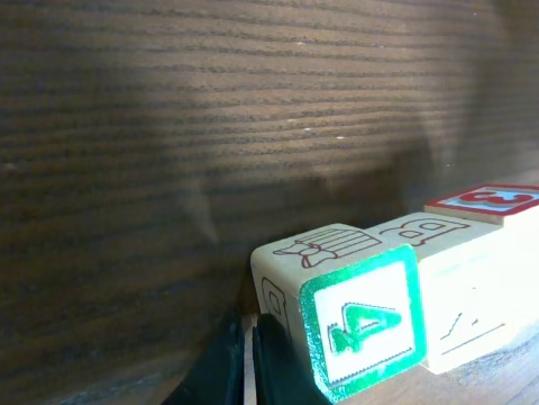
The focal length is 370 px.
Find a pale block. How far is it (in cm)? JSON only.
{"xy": [335, 276], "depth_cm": 7.5}
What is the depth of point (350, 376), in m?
0.078
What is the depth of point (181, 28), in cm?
9.1
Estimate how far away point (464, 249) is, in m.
0.089
